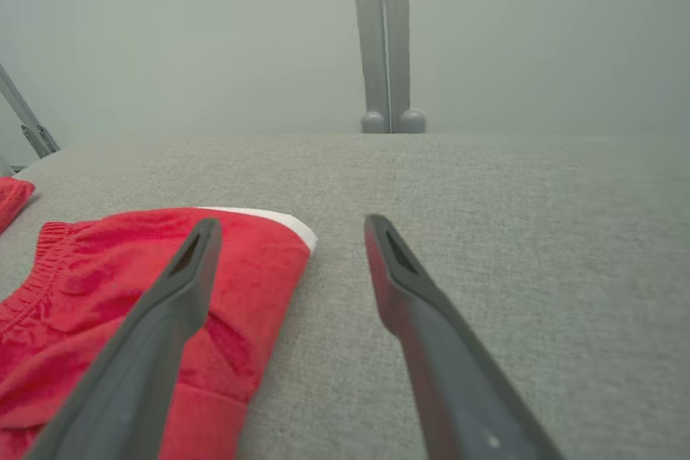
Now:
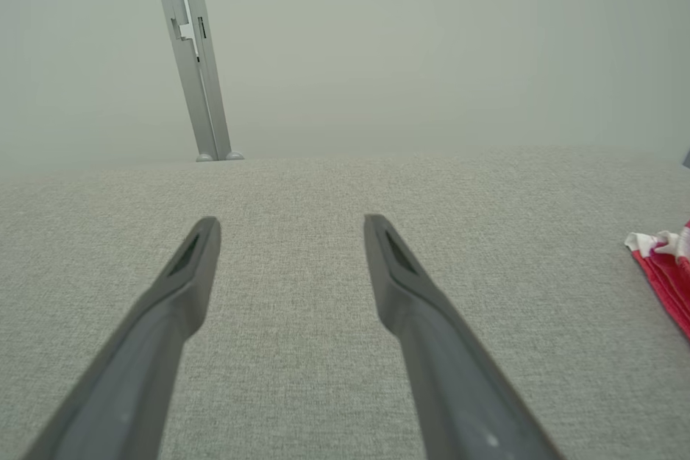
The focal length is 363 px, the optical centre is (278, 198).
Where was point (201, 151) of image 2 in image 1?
[369, 108]
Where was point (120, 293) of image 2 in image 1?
[340, 410]
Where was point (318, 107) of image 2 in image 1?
[557, 50]
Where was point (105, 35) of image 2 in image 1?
out of view
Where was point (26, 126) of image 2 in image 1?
[179, 78]
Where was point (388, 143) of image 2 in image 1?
[666, 108]
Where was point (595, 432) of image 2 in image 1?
out of view
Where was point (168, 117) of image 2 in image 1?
[333, 65]
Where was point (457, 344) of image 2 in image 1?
on the gripper
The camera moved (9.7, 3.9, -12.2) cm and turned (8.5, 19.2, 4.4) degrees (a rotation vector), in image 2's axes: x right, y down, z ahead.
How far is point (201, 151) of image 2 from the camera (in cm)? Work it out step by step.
Same point in image 1: (369, 108)
Lens distortion: small
Without the rotation = (369, 108) rotated by (-8.5, -19.2, -4.4) degrees = (240, 164)
Parallax in x = 240 - 201 = 39 px
Pixels from centre = 240 - 278 = -38 px
Depth = (focal length * move right - pixels from centre * move ahead) / parallax = (363 * 9.7 - (-38) * (-12.2)) / 39 = (3521.1 - 463.6) / 39 = 3057.5 / 39 = 78.4 cm
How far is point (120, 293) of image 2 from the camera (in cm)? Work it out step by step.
Same point in image 1: (340, 410)
Lens distortion: small
Without the rotation = (340, 410) rotated by (-8.5, -19.2, -4.4) degrees = (237, 486)
Parallax in y = 486 - 293 = 193 px
Pixels from centre = 486 - 198 = 288 px
Depth = (focal length * move down - pixels from centre * move ahead) / parallax = (363 * 3.9 - 288 * (-12.2)) / 193 = (1415.7 - (-3513.6)) / 193 = 4929.3 / 193 = 25.5 cm
